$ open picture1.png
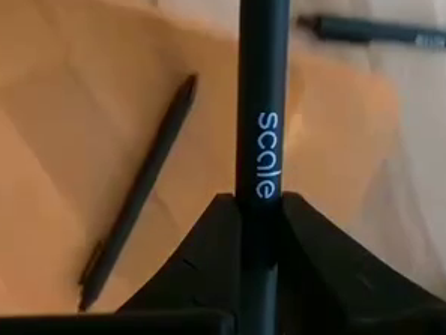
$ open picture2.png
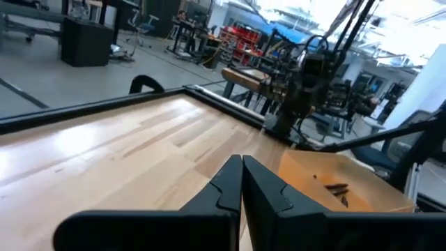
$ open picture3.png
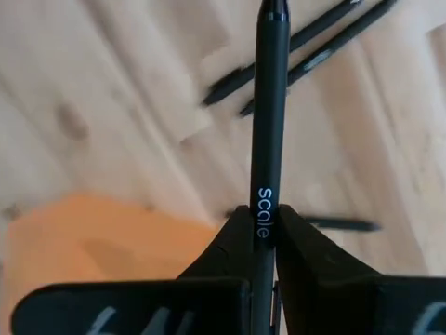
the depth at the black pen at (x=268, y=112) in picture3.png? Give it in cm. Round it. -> 9
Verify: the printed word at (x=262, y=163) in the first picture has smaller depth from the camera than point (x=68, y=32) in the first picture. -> Yes
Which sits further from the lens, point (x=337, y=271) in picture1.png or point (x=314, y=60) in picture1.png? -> point (x=314, y=60) in picture1.png
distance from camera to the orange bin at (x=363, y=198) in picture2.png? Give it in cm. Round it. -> 55
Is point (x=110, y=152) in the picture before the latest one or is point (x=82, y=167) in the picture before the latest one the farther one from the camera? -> point (x=110, y=152) in the picture before the latest one
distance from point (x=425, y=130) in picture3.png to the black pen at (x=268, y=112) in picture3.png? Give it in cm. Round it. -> 22
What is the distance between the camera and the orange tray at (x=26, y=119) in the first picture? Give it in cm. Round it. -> 23
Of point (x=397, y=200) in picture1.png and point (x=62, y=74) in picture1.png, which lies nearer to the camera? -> point (x=62, y=74) in picture1.png
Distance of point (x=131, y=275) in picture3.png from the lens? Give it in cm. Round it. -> 31
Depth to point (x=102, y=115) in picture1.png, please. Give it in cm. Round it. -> 24
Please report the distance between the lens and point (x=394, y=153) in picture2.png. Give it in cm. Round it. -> 214
